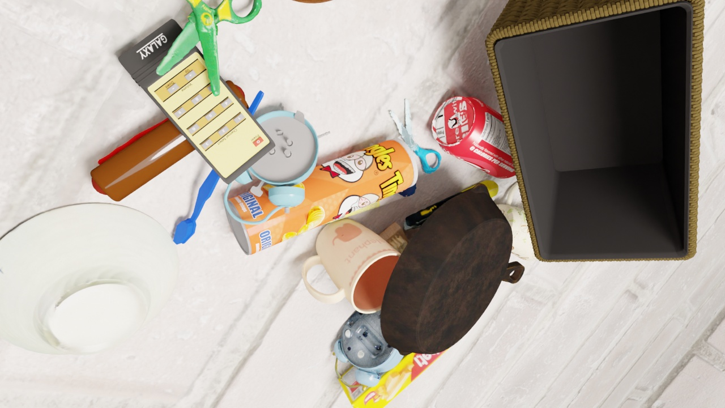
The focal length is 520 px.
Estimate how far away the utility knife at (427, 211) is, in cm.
73.9
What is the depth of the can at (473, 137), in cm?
67.1
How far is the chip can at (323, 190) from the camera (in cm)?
57.7
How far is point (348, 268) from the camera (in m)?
0.583
